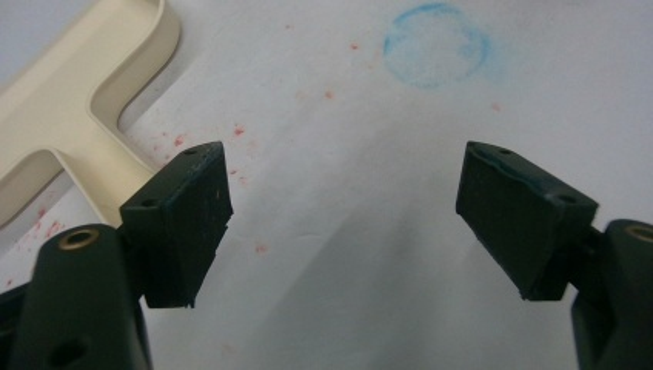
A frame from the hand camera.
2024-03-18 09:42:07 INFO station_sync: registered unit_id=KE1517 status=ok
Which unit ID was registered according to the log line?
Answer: The registered unit ID is KE1517.
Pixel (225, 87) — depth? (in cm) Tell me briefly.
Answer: Looks like 17.1 cm.
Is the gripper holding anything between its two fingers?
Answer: No, it's empty.
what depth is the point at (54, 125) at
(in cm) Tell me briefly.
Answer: 18.9 cm from the camera.
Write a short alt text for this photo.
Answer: Two dark gripper fingers hang open over a stained white surface, with a cream-coloured object at the upper left.
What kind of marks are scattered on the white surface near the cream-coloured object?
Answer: Small reddish specks
